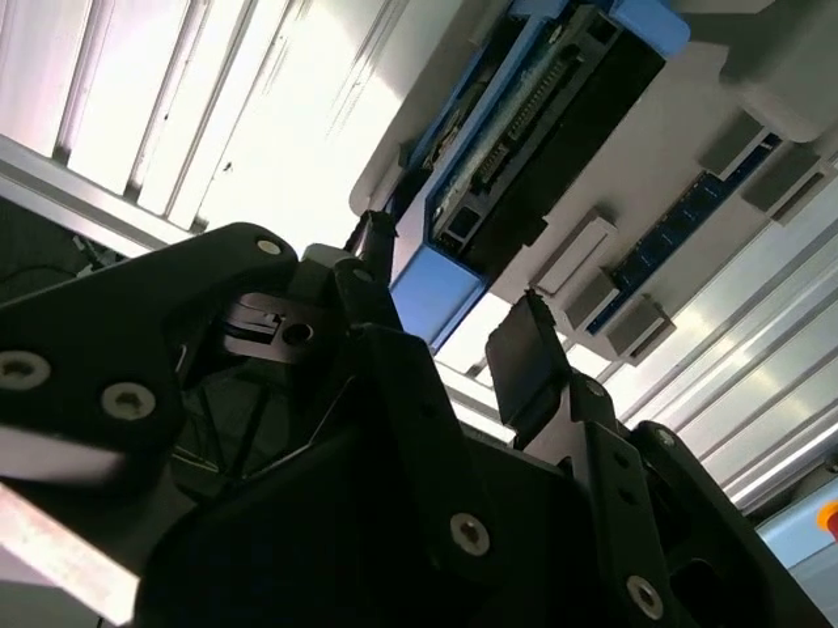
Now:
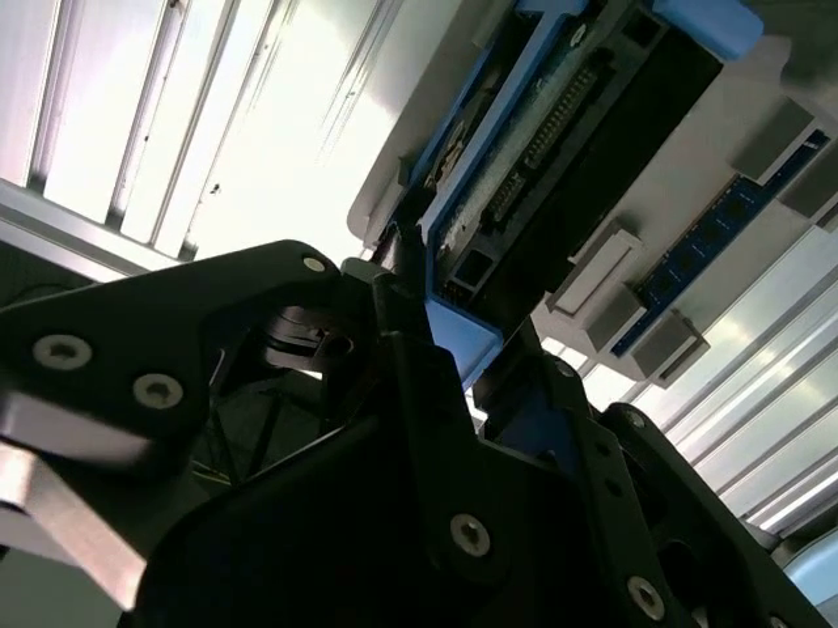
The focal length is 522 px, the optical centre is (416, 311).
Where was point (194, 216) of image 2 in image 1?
[207, 192]
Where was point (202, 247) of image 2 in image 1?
[212, 222]
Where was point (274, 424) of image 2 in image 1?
[262, 413]
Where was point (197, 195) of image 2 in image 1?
[210, 172]
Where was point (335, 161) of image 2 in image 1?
[340, 145]
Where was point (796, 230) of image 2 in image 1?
[757, 224]
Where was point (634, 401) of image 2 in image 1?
[611, 380]
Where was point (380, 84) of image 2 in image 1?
[384, 76]
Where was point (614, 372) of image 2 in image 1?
[590, 351]
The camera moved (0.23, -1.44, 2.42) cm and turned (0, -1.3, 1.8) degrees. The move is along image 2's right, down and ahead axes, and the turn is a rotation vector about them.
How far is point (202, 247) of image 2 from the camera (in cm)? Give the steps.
Match in image 1: (212, 222)
Lens distortion: small
Without the rotation = (212, 222) rotated by (0, 1.3, -1.8) degrees = (223, 229)
Shift in x = 223 - 202 = 21 px
Pixels from centre = 223 - 416 = -193 px
Depth = (focal length · move right - pixels from centre · move ahead) / shift = (522 · 0.23 - (-193) · 2.42) / 21 = (120.06 - (-467.06)) / 21 = 587.12 / 21 = 28.0 cm
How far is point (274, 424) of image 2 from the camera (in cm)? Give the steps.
Match in image 1: (262, 413)
Lens distortion: small
Without the rotation = (262, 413) rotated by (0, 1.3, -1.8) degrees = (278, 417)
Shift in y = 417 - 424 = -7 px, too small to triangulate
Depth by eye ≈ 130.8 cm
